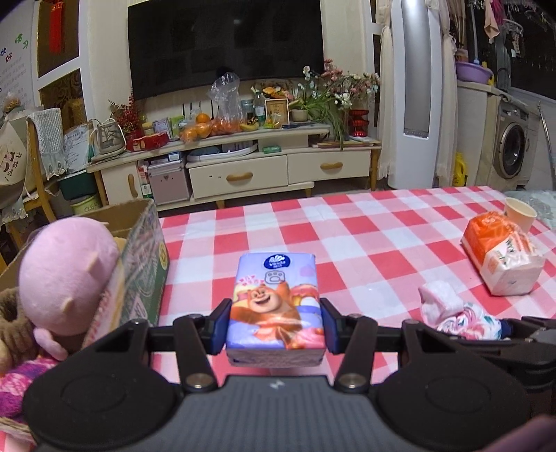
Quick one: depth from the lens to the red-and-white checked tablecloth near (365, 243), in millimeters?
365

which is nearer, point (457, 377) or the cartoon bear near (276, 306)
point (457, 377)

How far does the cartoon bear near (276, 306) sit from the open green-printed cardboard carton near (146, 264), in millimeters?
179

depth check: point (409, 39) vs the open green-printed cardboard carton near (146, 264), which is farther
point (409, 39)

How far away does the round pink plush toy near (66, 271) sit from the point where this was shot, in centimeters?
13.1

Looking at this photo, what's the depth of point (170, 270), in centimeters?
33.6

